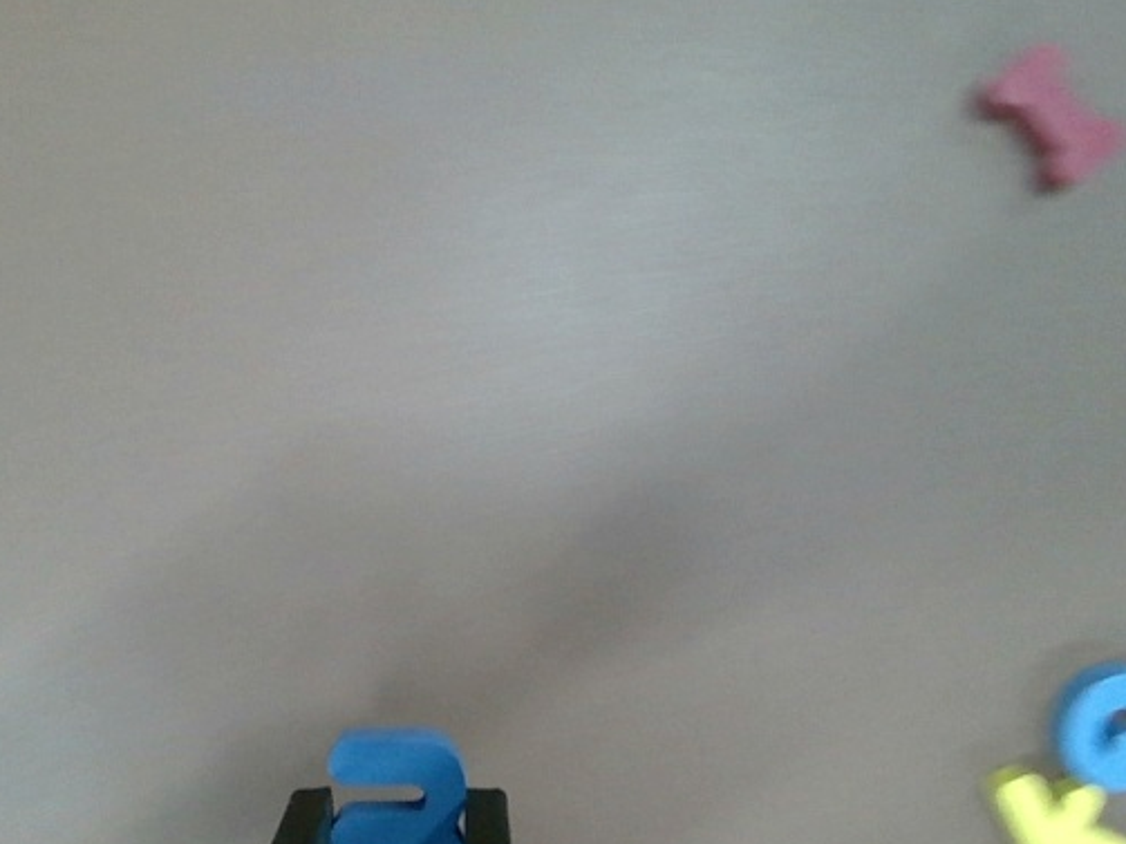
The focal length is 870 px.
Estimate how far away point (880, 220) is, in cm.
20.3
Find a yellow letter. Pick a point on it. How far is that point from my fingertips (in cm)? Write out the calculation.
Where the fingertips would meet: at (397, 834), depth ≈ 16.4 cm
Yellow letter: at (1055, 829), depth ≈ 20.8 cm
Forward = object depth - fingertip depth = 20.8 - 16.4 = 4.4 cm
Right of the fingertips ≈ 15.7 cm
Down from the fingertips ≈ 1.6 cm
Total distance = √(forward² + right² + down²) = √(4.4² + 15.7² + 1.6²) = 16.4 cm
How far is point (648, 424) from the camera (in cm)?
21.0
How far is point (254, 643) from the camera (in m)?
0.219
